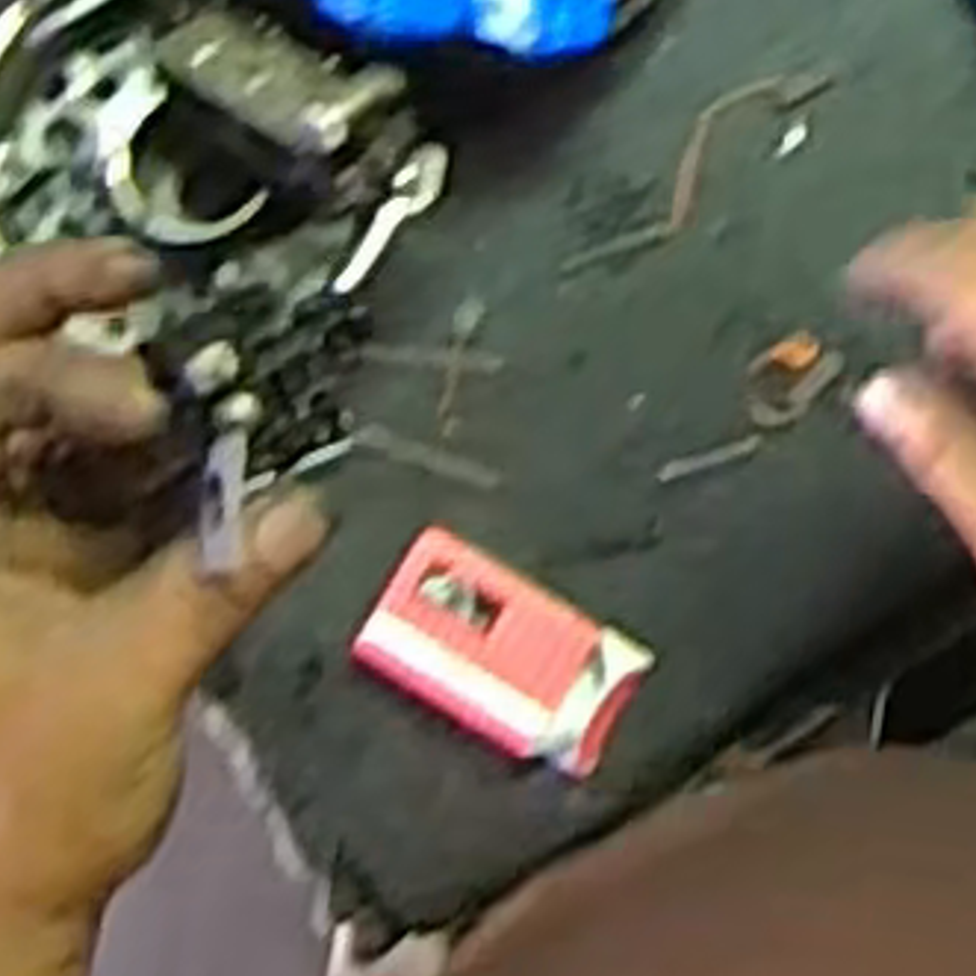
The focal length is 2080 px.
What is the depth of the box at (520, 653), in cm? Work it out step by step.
Edge pixels: (381, 590), (613, 728)
True size ~ 8.3 cm
Size in the image = sqrt((613 - 381)**2 + (728 - 590)**2) = 270 px
Depth = focal length * true size / size in the image = 2080 * 8.3 / 270 = 63.9 cm
